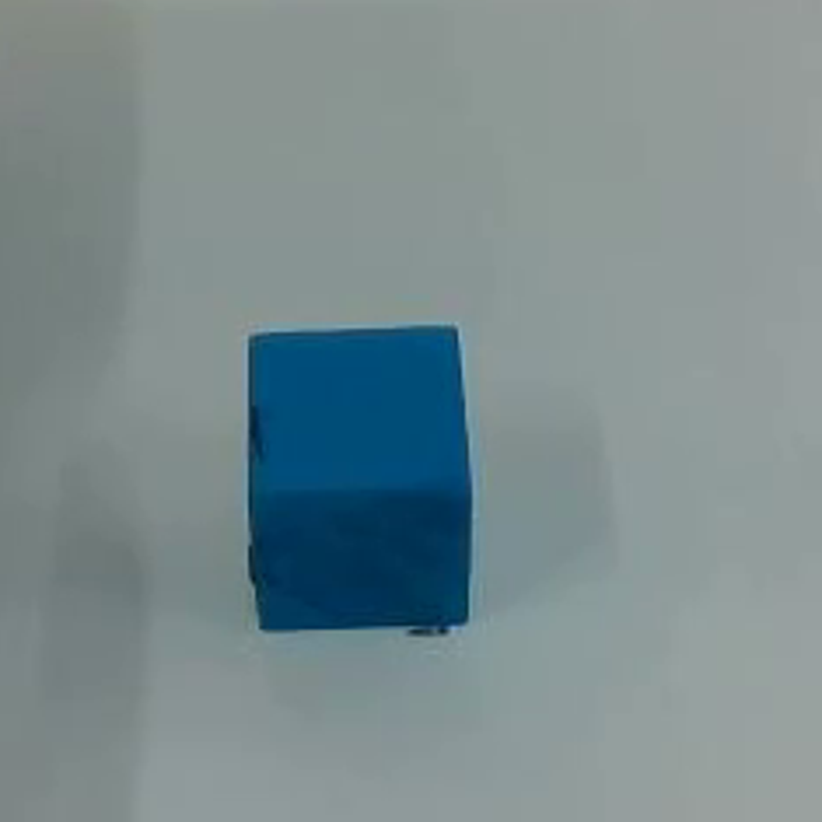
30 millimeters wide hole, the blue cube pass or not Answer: No
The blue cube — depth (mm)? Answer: 453
